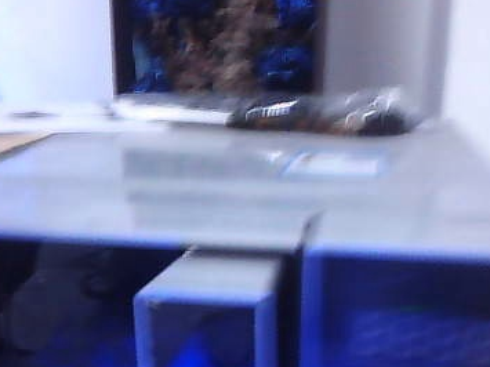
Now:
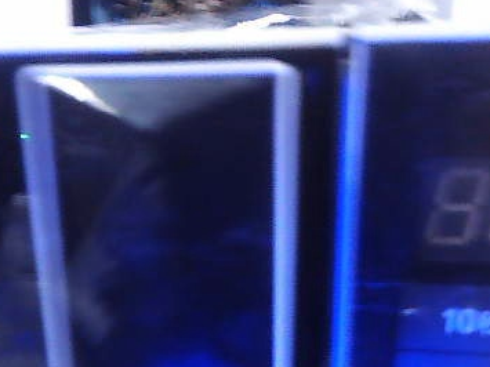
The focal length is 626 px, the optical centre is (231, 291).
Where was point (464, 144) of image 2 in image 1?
[371, 304]
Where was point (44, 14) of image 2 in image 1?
[90, 41]
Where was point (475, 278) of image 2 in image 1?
out of view
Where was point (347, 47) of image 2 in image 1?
[306, 250]
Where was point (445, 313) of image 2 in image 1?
out of view
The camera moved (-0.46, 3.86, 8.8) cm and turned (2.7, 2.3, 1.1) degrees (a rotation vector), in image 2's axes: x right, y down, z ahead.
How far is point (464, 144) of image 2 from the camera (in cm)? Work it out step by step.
Match in image 1: (371, 304)
Lens distortion: small
Corrected for the turn = (371, 304) rotated by (-2.7, -2.3, -1.1) degrees = (346, 331)
Parallax in y = 331 − 144 = 187 px
Pixels from centre = 331 − 291 = 40 px
Depth = (focal length × move down − pixels from centre × move ahead) ÷ parallax = (626 × 3.86 − 40 × 8.8) ÷ 187 = (2416.36 − 352) ÷ 187 = 2064.36 ÷ 187 = 11.0 cm
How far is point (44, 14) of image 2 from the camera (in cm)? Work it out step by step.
Match in image 1: (90, 41)
Lens distortion: small
Corrected for the turn = (90, 41) rotated by (-2.7, -2.3, -1.1) degrees = (62, 75)
Parallax in y = 75 − 14 = 61 px
Pixels from centre = 75 − 291 = -216 px
Depth = (focal length × move down − pixels from centre × move ahead) ÷ parallax = (626 × 3.86 − (-216) × 8.8) ÷ 61 = (2416.36 − (-1900.8)) ÷ 61 = 4317.16 ÷ 61 = 70.8 cm
